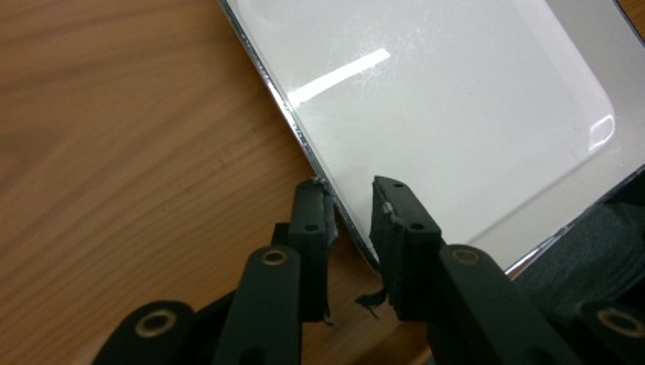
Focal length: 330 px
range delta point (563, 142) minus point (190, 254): 4.0 cm
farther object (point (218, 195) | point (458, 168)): Point (458, 168)
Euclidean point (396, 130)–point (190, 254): 8.9 cm
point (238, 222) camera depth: 11.3 cm
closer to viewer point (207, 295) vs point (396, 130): Point (207, 295)
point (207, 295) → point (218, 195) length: 3.3 cm
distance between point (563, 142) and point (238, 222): 14.5 cm
